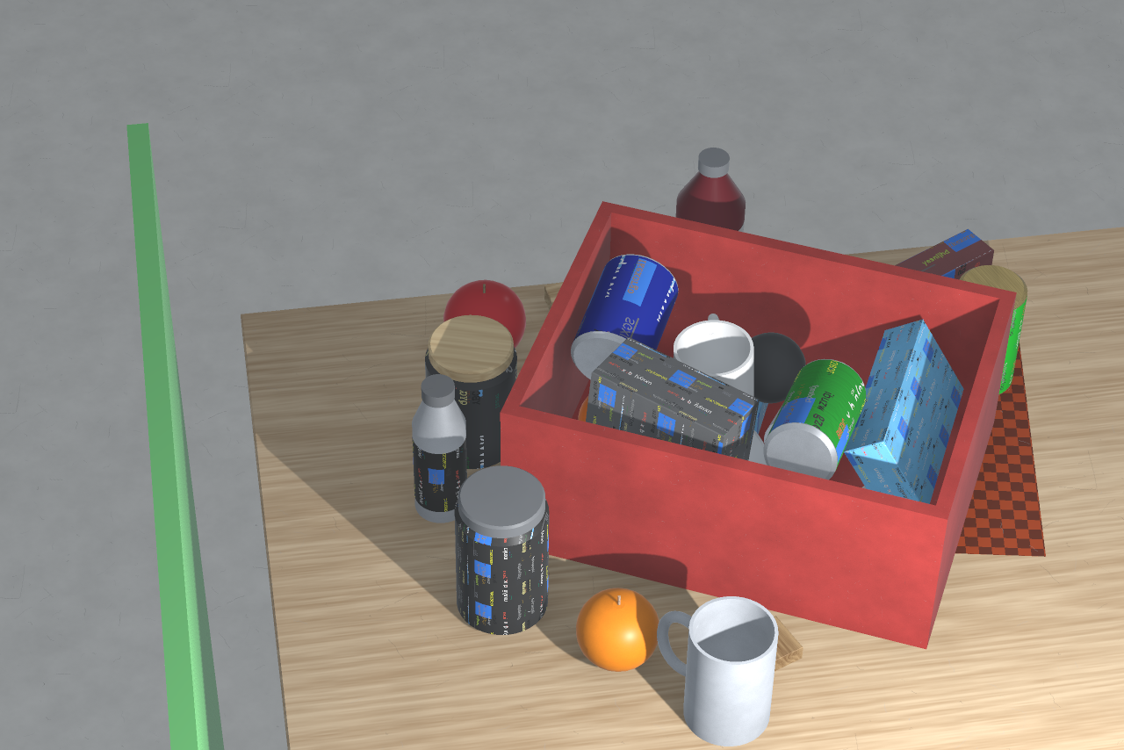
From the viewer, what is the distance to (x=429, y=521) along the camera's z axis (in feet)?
8.261

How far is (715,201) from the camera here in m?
2.618

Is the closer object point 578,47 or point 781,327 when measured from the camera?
point 781,327

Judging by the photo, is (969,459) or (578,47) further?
(578,47)

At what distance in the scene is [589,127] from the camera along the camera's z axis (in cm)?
413.4

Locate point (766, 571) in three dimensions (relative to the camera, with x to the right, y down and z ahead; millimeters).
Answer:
(181, 174, 2411)

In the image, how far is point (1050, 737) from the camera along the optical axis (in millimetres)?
2346

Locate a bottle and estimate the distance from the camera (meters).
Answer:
(438,450), 2.449 meters

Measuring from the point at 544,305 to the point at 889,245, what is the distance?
132.0 cm

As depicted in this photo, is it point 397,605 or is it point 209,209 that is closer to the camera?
point 397,605

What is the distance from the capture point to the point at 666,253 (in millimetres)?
2587

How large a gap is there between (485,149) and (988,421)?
5.550 ft

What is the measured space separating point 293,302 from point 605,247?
4.368ft

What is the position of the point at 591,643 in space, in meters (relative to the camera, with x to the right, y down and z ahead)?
(0.026, 0.233, 2.356)

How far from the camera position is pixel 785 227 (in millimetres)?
3974

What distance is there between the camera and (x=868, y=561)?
2.361 m

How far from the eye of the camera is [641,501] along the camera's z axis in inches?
94.54

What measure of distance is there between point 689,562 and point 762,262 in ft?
1.014

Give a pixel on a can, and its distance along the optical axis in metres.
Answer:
(816,419), 2.348 metres
